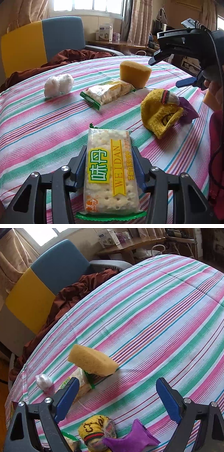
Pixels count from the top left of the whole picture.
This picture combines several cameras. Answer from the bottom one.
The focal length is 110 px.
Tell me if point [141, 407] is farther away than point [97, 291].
No

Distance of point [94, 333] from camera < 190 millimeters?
No

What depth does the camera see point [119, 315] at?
241 millimeters

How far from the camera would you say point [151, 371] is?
151 millimeters

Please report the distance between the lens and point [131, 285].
282 millimeters

